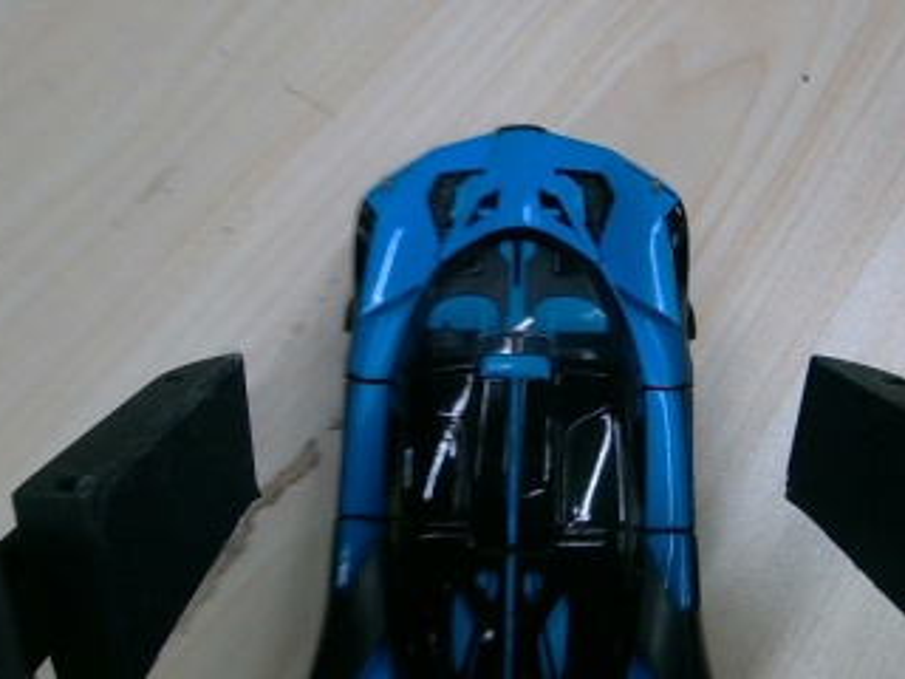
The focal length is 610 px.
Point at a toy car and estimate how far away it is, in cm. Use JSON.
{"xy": [513, 572], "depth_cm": 7.6}
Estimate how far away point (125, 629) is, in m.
0.062
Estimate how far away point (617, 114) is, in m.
0.153
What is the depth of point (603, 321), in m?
0.087
